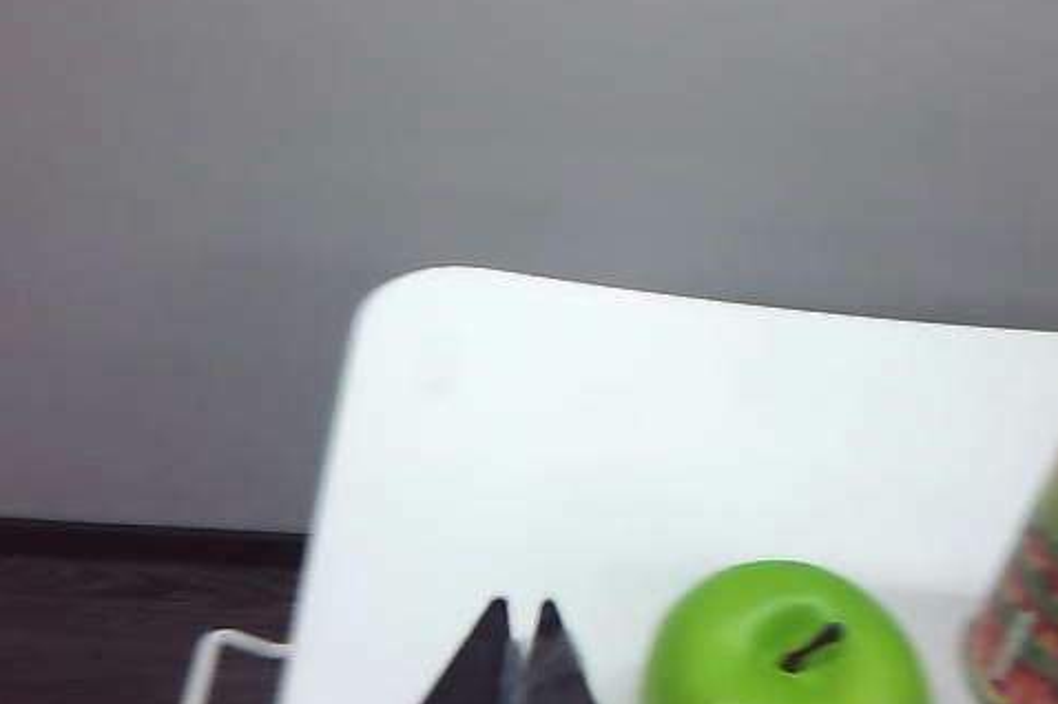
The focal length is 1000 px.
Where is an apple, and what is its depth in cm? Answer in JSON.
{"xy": [778, 665], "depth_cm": 26.6}
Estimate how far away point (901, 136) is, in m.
0.841
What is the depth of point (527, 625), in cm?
33.9
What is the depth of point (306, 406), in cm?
100.6
